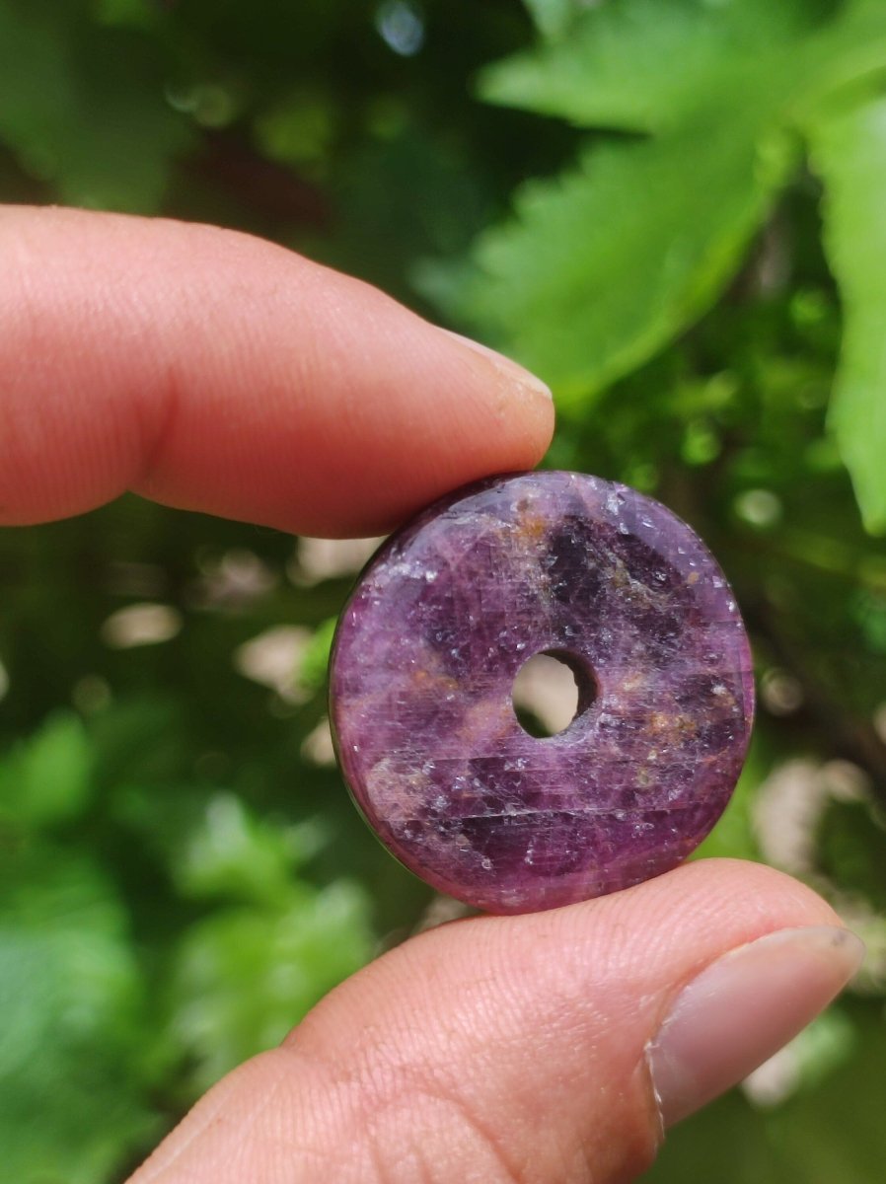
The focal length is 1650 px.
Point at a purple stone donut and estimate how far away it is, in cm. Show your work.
Position in the image: (473, 661)
Opposite edges: (479, 906), (601, 480)
Size in pixels = √((601 - 479)² + (906 - 480)²) = 443 px
Physical size ≈ 3.0 cm
Distance = focal length × physical size / size in pixels = 1650 × 3.0 / 443 = 11.2 cm
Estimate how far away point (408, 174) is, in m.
0.155
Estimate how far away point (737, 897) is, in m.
0.110
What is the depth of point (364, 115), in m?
0.162
